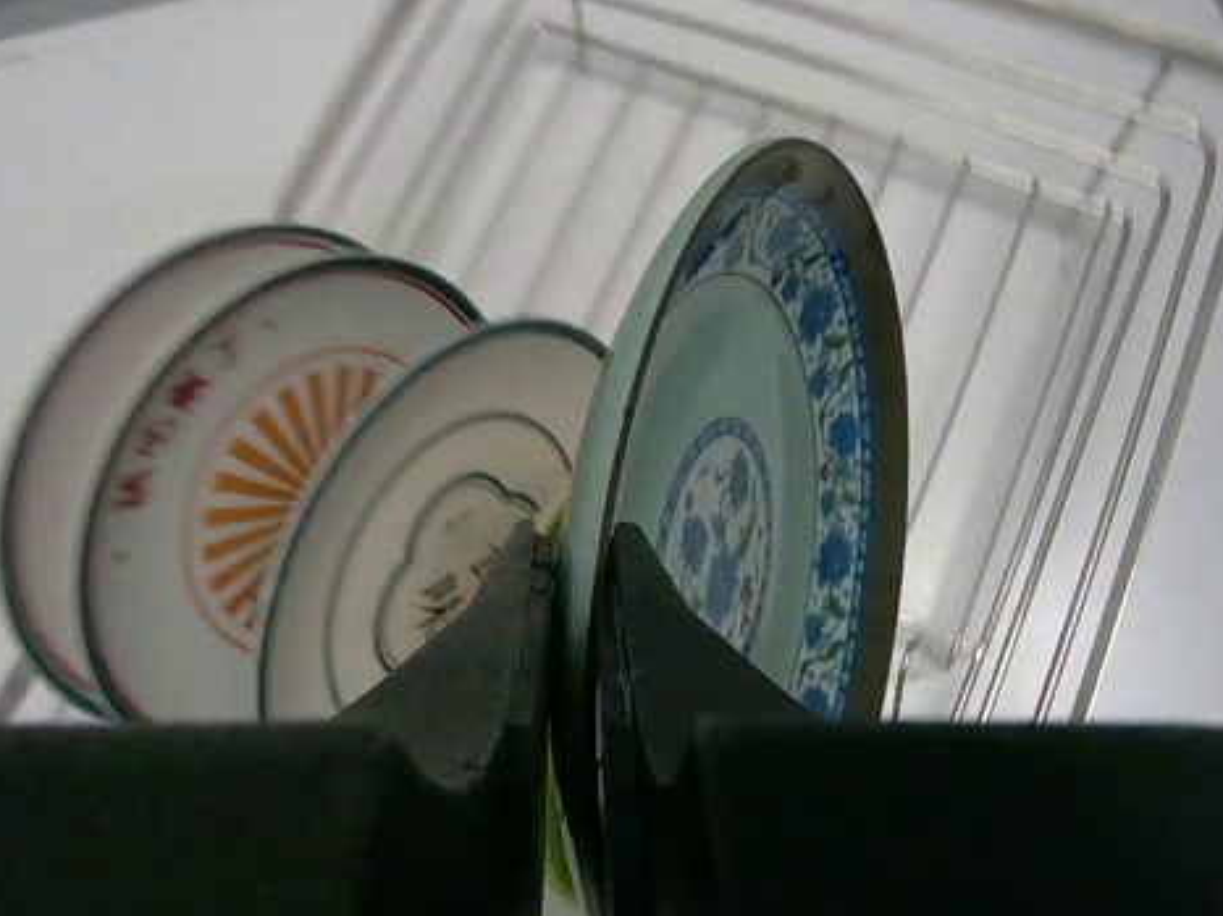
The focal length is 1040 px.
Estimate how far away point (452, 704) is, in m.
0.083
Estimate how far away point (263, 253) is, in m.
0.311
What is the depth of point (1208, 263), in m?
0.419
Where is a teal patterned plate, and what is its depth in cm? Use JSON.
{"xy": [744, 429], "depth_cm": 19.0}
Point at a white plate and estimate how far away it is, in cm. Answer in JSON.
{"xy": [224, 439], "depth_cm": 30.2}
